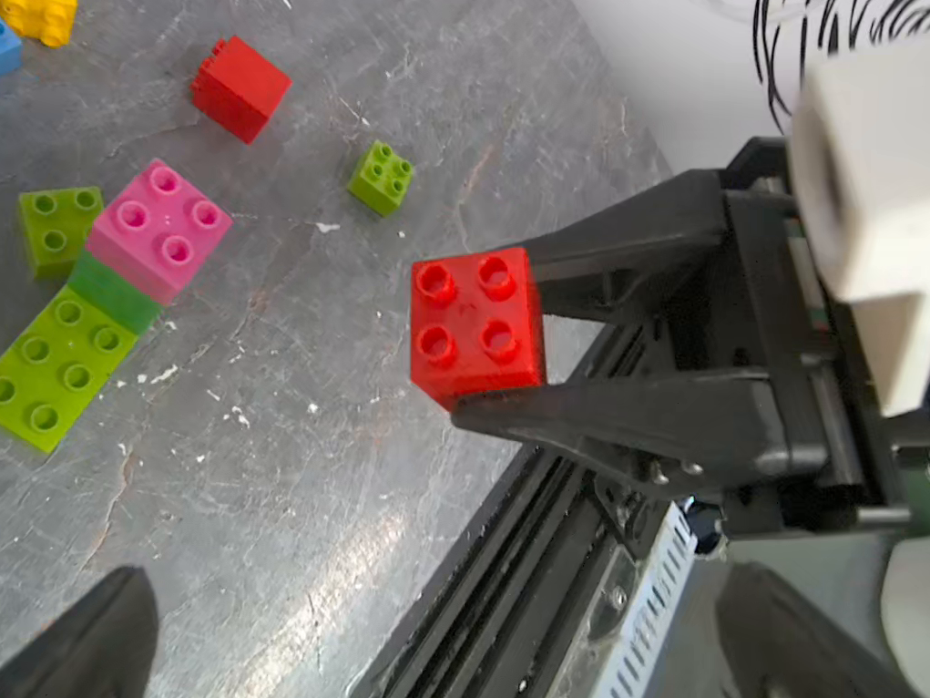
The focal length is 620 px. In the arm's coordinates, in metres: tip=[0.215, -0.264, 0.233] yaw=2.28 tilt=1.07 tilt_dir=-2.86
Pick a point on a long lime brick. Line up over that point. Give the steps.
Long lime brick: pixel (50, 372)
Where the gripper would land: (113, 594)
Offset right in the picture ~ -0.047 m
Offset up in the picture ~ 0.068 m
Picture right, in the arm's axes = (cos(yaw), sin(yaw)) = (cos(2.28), sin(2.28)) = (-0.651, 0.759)
Picture up, in the arm's axes = (-sin(yaw), cos(yaw)) = (-0.759, -0.651)
Move = offset right * picture right + offset up * picture up = -0.047 * (-0.651, 0.759) + 0.068 * (-0.759, -0.651) = (-0.021, -0.080) m
Target = tip + move = (0.215, -0.264) + (-0.021, -0.080) = (0.194, -0.344) m
Distance to move = sqrt((-0.021)**2 + (-0.080)**2) = 0.083 m
Lined up before the move (within 0.02 m)? 0.083 >= 0.02, so no
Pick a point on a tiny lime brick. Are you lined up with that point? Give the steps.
Tiny lime brick: pixel (383, 175)
Where the gripper would land: (113, 594)
Offset right in the picture ~ 0.105 m
Offset up in the picture ~ 0.221 m
Picture right, in the arm's axes = (cos(yaw), sin(yaw)) = (cos(2.28), sin(2.28)) = (-0.651, 0.759)
Picture up, in the arm's axes = (-sin(yaw), cos(yaw)) = (-0.759, -0.651)
Move = offset right * picture right + offset up * picture up = 0.105 * (-0.651, 0.759) + 0.221 * (-0.759, -0.651) = (-0.236, -0.064) m
Target = tip + move = (0.215, -0.264) + (-0.236, -0.064) = (-0.021, -0.328) m
Distance to move = sqrt((-0.236)**2 + (-0.064)**2) = 0.245 m
Lined up (within 0.02 m)? 0.245 >= 0.02, so no
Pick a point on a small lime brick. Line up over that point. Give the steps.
Small lime brick: pixel (54, 228)
Where the gripper would land: (113, 594)
Offset right in the picture ~ -0.056 m
Offset up in the picture ~ 0.135 m
Picture right, in the arm's axes = (cos(yaw), sin(yaw)) = (cos(2.28), sin(2.28)) = (-0.651, 0.759)
Picture up, in the arm's axes = (-sin(yaw), cos(yaw)) = (-0.759, -0.651)
Move = offset right * picture right + offset up * picture up = -0.056 * (-0.651, 0.759) + 0.135 * (-0.759, -0.651) = (-0.066, -0.130) m
Target = tip + move = (0.215, -0.264) + (-0.066, -0.130) = (0.149, -0.394) m
Distance to move = sqrt((-0.066)**2 + (-0.130)**2) = 0.146 m
Lined up before the move (within 0.02 m)? 0.146 >= 0.02, so no
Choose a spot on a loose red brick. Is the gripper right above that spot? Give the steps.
Loose red brick: pixel (241, 89)
Where the gripper would land: (113, 594)
Offset right in the picture ~ 0.009 m
Offset up in the picture ~ 0.230 m
Picture right, in the arm's axes = (cos(yaw), sin(yaw)) = (cos(2.28), sin(2.28)) = (-0.651, 0.759)
Picture up, in the arm's axes = (-sin(yaw), cos(yaw)) = (-0.759, -0.651)
Move = offset right * picture right + offset up * picture up = 0.009 * (-0.651, 0.759) + 0.230 * (-0.759, -0.651) = (-0.180, -0.143) m
Target = tip + move = (0.215, -0.264) + (-0.180, -0.143) = (0.035, -0.407) m
Distance to move = sqrt((-0.180)**2 + (-0.143)**2) = 0.230 m
Lined up (within 0.02 m)? 0.230 >= 0.02, so no
